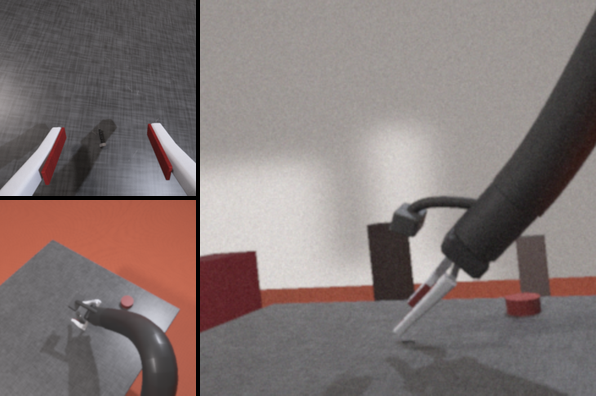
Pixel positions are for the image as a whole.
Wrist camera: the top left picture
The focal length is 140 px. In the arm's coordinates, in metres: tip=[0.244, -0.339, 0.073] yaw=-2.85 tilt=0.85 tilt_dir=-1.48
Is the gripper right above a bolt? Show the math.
Bolt: pixel (101, 139)
Where the gripper would land, going straight down: (100, 136)
Gap right in the picture ≈ 0.001 m
Gap up in the picture ≈ -0.003 m
Picture right, in the arm's axes = (cos(yaw), sin(yaw)) = (cos(-2.85), sin(-2.85)) = (-0.958, -0.287)
Picture up, in the arm's axes = (-sin(yaw), cos(yaw)) = (0.287, -0.958)
Move = gap right × picture right + gap up × picture up = 0.001 × (-0.958, -0.287) + (-0.003) × (0.287, -0.958) = (-0.002, 0.003) m
Goal = tip + move = (0.244, -0.339) + (-0.002, 0.003) = (0.242, -0.336) m
Distance to move = √((-0.002)² + 0.003²) = 0.004 m
Lined up (within 0.02 m)? 0.004 < 0.02, so yes
